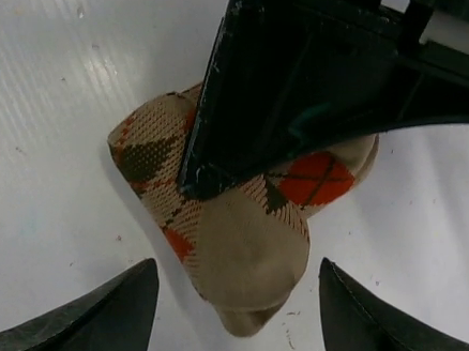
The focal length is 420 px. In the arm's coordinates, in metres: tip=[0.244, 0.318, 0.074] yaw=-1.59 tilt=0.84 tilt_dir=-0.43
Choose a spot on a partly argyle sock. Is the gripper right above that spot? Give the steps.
Partly argyle sock: at (239, 242)
Where the gripper would land: (221, 261)
Offset right in the picture: about 0.007 m
Offset up in the picture: about 0.007 m
Picture right, in the arm's axes = (cos(yaw), sin(yaw)) = (cos(-1.59), sin(-1.59)) = (-0.019, -1.000)
Picture up, in the arm's axes = (-sin(yaw), cos(yaw)) = (1.000, -0.019)
Move = offset right * picture right + offset up * picture up = 0.007 * (-0.019, -1.000) + 0.007 * (1.000, -0.019) = (0.007, -0.007) m
Target = tip + move = (0.244, 0.318) + (0.007, -0.007) = (0.251, 0.311) m
Length of the move = sqrt(0.007^2 + (-0.007)^2) = 0.010 m
Lined up (within 0.02 m)? 0.010 < 0.02, so yes
